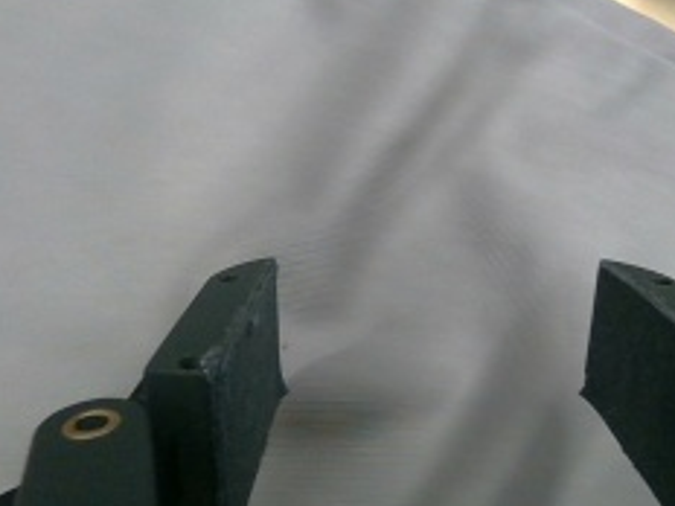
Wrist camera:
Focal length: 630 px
the point at column 254, row 132 distance to camera (cm): 15.2
the point at column 402, row 364 depth (cm): 12.5
the point at column 545, row 175 distance to camera (cm): 14.5
closest between the point at column 68, row 129 and the point at column 62, row 335: point at column 62, row 335
